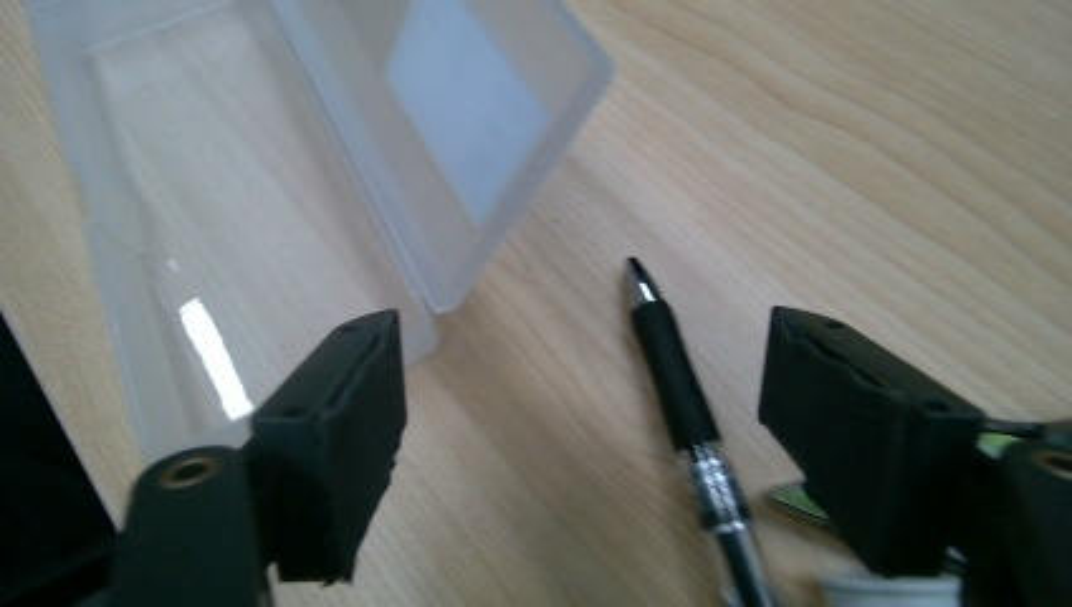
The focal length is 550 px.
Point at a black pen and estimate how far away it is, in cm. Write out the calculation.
Position in the image: (691, 423)
Edges: (674, 441), (715, 427)
Span in the image = √((715 − 674)² + (441 − 427)²) = 43 px
Physical span ≈ 1.0 cm
Depth = focal length × physical span / span in the image = 550 × 1.0 / 43 = 12.8 cm
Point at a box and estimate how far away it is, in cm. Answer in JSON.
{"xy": [314, 142], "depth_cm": 18.0}
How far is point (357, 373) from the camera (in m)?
0.077
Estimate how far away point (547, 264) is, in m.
0.161
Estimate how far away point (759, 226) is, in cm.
16.5
